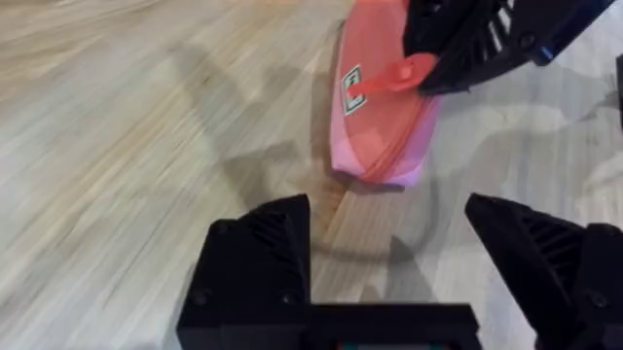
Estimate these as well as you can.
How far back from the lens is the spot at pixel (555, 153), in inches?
It's roughly 15.8in from the lens.

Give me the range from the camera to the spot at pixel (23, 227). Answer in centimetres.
That's 20.2cm.

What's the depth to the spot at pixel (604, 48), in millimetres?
Looks like 586mm.

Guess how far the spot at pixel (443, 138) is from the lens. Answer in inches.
Roughly 13.9in from the viewpoint.

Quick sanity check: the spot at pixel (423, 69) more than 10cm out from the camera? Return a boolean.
true

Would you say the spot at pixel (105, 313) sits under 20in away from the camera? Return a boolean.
true

